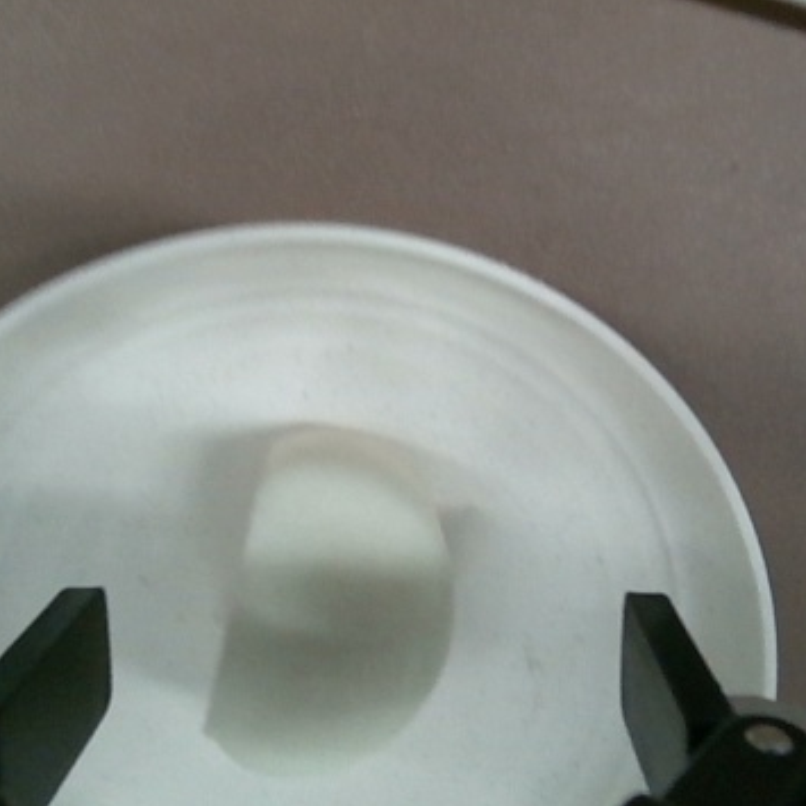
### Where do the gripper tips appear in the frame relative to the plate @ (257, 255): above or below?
below

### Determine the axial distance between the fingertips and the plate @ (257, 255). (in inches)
0.4 in

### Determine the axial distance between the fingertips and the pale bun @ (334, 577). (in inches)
0.9 in

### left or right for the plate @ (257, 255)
left

